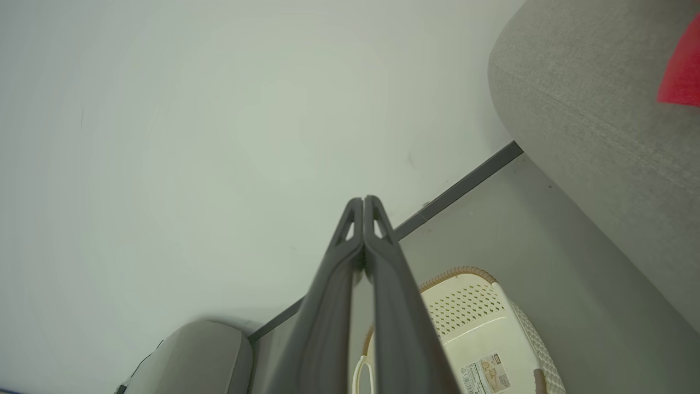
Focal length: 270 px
whether the spot at pixel <414, 17> is farther from the viewer than the spot at pixel <257, 106>
True or false? -> false
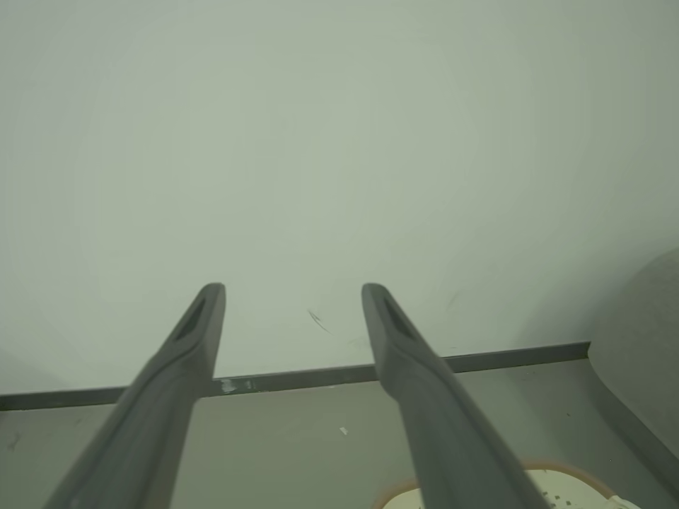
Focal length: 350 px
whether the spot at pixel <431, 249> is farther from the viewer than the spot at pixel <185, 108>
True or false? -> true
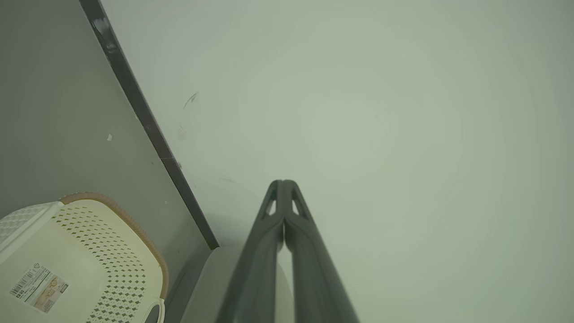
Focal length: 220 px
whether the spot at pixel <216, 177> is farther from the viewer than the spot at pixel <488, 136>
True or false? -> true
